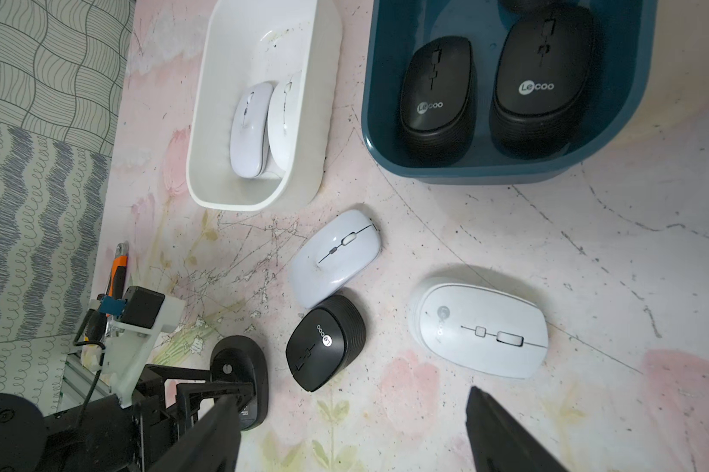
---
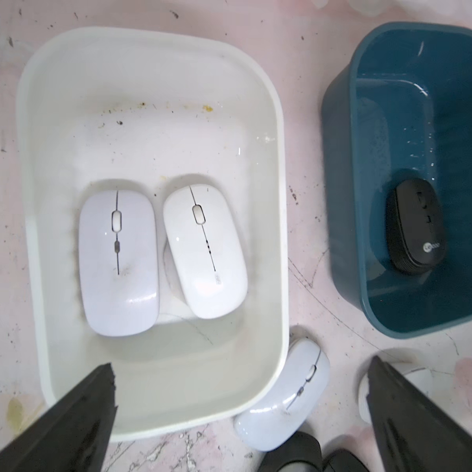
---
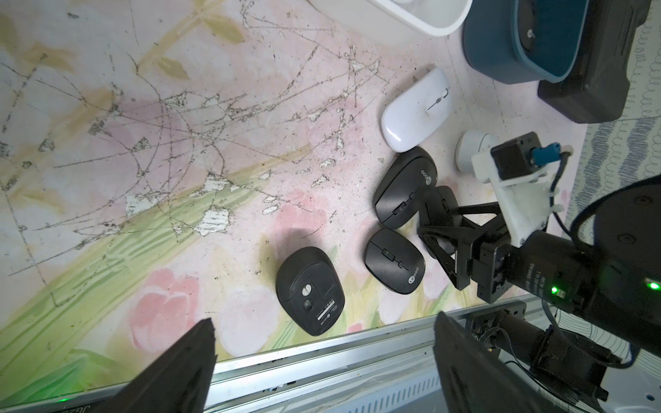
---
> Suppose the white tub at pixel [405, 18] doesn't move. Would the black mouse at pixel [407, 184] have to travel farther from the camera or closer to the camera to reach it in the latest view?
closer
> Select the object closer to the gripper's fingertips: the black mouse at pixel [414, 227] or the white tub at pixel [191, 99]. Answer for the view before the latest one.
the white tub
